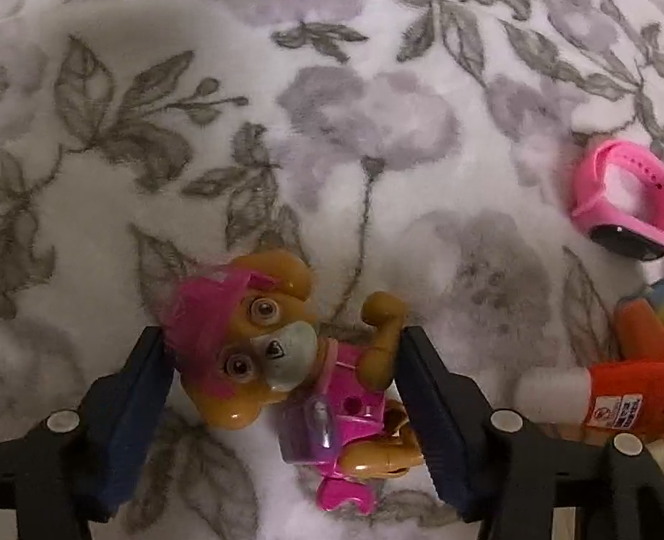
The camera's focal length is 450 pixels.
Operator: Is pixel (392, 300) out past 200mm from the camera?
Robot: No
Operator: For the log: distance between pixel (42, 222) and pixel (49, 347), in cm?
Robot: It's about 4.2cm.
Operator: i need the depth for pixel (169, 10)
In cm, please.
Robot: About 15.1cm.
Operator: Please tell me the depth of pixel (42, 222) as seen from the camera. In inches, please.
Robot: Roughly 4.9in from the viewpoint.
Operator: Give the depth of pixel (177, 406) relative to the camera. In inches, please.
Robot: I'd estimate 4.8in.
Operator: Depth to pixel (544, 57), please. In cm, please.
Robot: About 17.6cm from the camera.
